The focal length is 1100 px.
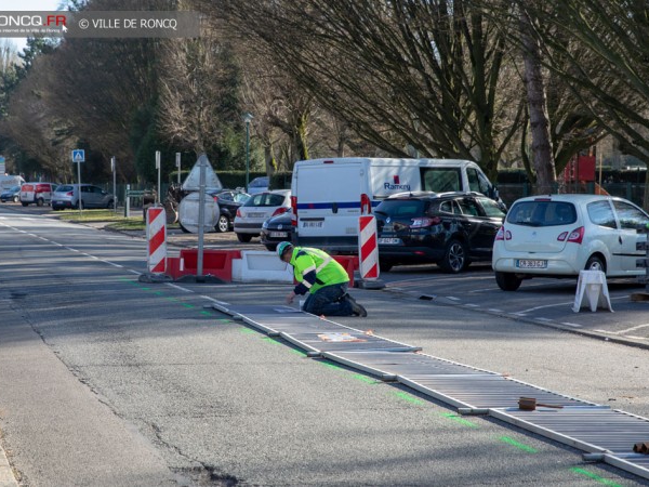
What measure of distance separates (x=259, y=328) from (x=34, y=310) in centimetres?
394

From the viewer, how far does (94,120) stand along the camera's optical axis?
2900 inches

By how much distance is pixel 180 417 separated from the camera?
8.54 m

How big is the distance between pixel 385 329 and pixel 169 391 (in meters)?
4.76

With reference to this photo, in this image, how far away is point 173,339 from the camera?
12.7 m

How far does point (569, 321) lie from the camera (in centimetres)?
1544

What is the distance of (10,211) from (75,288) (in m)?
53.0

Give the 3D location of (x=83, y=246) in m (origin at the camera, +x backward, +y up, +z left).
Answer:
(-32.32, -0.08, 7.08)

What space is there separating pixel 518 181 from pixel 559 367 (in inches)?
2049

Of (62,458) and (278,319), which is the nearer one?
(62,458)

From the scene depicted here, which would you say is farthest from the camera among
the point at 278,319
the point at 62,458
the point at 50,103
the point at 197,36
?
the point at 50,103

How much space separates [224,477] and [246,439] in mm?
987

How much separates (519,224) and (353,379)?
9.49 meters

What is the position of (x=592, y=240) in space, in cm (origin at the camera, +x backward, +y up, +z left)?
(-1847, 5, -452)

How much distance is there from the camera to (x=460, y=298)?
1865cm

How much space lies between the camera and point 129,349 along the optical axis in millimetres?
11989

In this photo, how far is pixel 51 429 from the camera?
812 centimetres

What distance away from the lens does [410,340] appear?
13.0m

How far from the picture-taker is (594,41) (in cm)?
2145

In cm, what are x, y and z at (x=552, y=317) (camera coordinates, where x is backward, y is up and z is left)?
(-1597, -108, -332)

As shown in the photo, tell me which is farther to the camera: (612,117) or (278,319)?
(612,117)

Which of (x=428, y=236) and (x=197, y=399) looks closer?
(x=197, y=399)

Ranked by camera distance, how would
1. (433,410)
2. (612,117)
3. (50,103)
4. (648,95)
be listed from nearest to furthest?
(433,410), (648,95), (612,117), (50,103)
